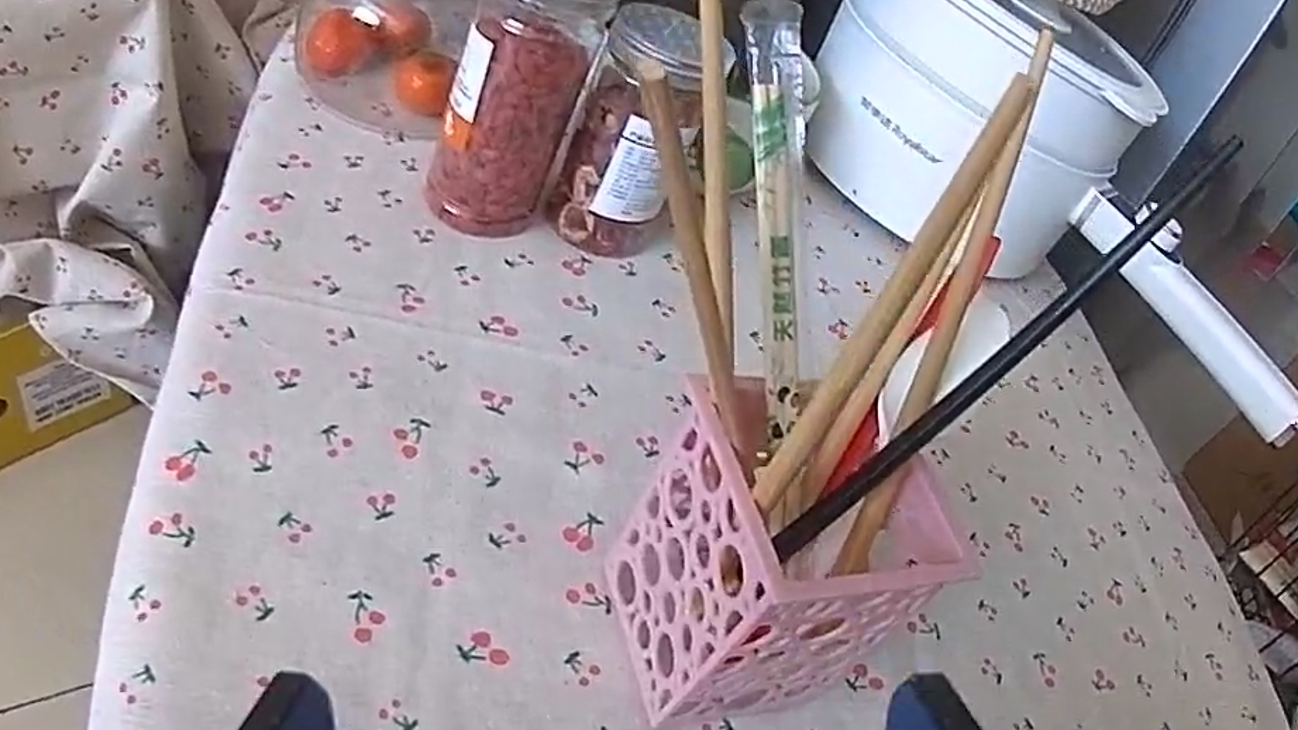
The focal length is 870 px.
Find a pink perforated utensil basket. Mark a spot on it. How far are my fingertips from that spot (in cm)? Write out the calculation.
Where the fingertips would meet: at (604, 688), depth: about 13.1 cm
Pink perforated utensil basket: at (718, 634), depth: about 24.7 cm
Ahead = object depth - fingertip depth = 24.7 - 13.1 = 11.6 cm
Right of the fingertips: about 3.3 cm
Down from the fingertips: about 1.5 cm
Distance = sqrt(ahead^2 + right^2 + down^2) = sqrt(11.6^2 + 3.3^2 + 1.5^2) = 12.2 cm
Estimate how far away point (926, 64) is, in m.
0.450
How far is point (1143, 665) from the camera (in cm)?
38.3
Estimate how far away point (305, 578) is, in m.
0.279
